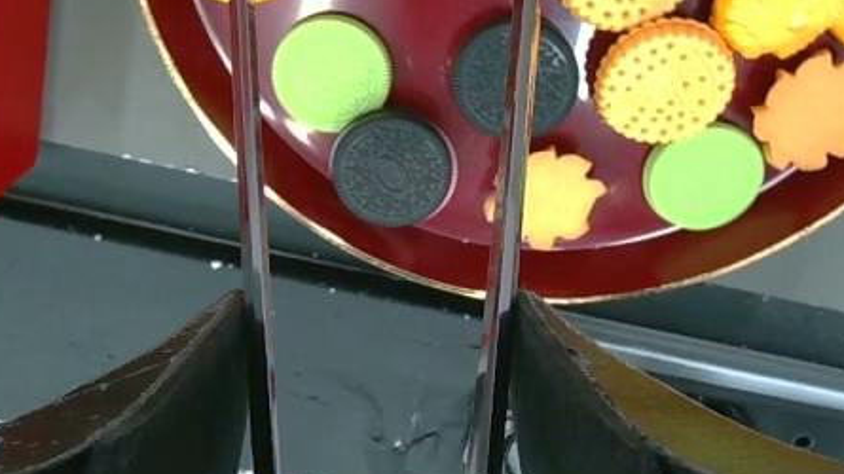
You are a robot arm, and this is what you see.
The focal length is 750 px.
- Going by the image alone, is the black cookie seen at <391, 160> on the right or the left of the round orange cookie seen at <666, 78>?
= left
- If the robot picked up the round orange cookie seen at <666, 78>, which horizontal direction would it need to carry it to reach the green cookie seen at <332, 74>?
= left
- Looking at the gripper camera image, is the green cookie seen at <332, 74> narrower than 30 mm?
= no
